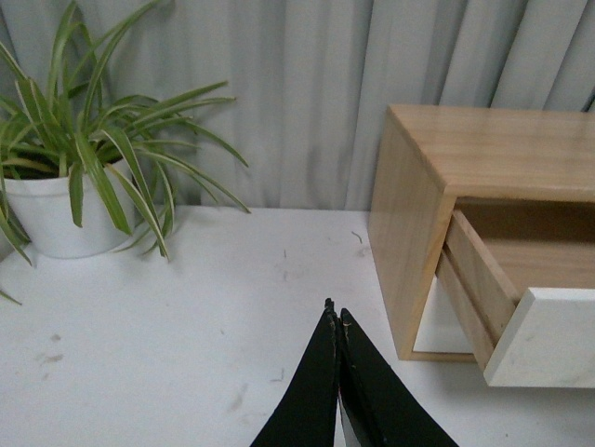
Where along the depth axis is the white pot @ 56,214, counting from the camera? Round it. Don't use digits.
Forty-eight centimetres

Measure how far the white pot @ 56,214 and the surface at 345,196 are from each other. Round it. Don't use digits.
Forty-four centimetres

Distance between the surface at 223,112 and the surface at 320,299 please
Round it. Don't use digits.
Thirty-three centimetres

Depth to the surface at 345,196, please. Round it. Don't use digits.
Sixty-seven centimetres

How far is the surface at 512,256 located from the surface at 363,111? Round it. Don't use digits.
Thirty-one centimetres

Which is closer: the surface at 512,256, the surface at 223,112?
The surface at 512,256

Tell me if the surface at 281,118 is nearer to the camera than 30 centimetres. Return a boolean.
False

